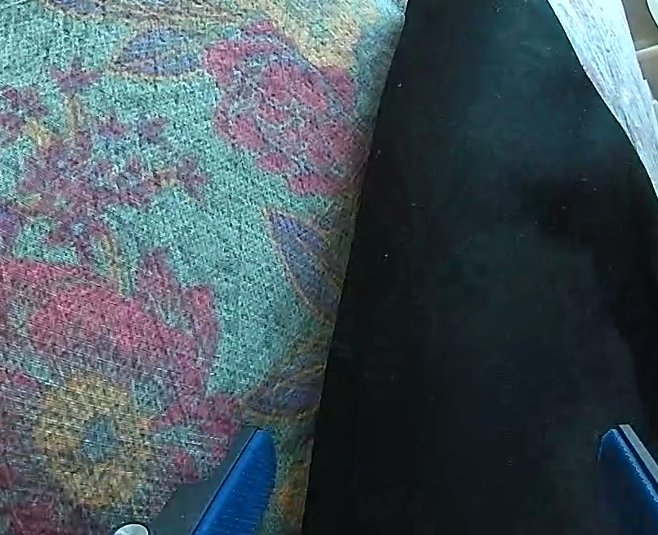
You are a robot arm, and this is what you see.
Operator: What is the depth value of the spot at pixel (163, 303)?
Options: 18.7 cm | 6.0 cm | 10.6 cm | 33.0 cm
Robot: 10.6 cm
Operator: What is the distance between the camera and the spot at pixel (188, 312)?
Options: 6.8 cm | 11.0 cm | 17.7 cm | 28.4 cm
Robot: 11.0 cm
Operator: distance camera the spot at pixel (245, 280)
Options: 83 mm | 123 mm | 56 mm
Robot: 123 mm
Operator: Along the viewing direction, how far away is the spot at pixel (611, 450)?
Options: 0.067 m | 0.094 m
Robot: 0.094 m
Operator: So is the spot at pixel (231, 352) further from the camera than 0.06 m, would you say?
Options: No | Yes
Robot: Yes
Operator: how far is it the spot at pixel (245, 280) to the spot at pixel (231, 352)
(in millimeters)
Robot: 18 mm
